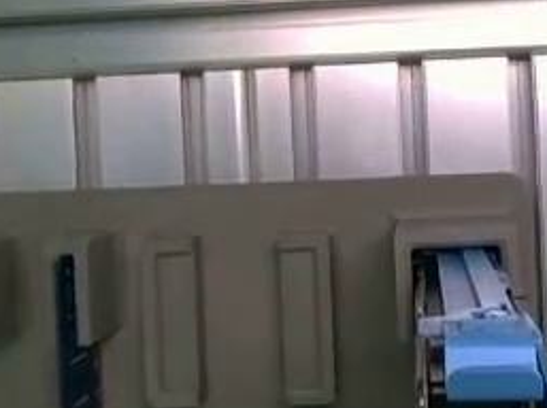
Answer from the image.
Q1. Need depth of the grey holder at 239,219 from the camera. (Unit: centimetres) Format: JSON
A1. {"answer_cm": 30.5}

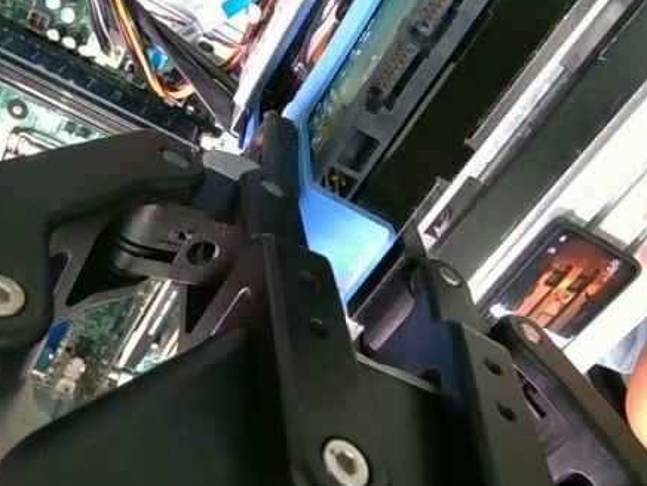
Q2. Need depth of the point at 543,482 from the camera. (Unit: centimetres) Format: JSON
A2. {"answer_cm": 7.9}

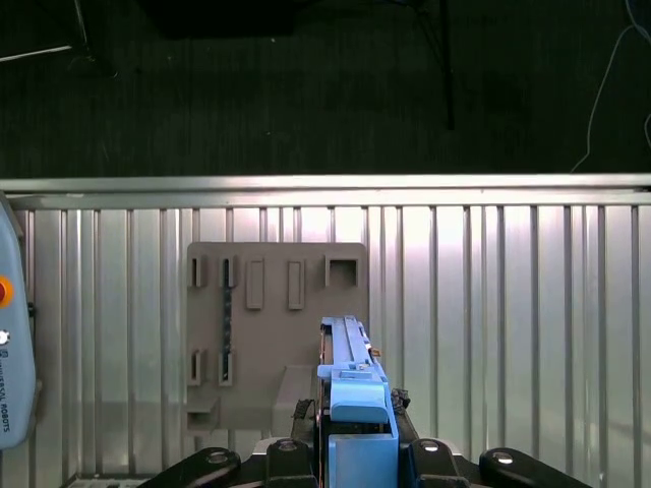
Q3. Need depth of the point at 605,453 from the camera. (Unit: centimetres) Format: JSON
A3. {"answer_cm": 46.8}

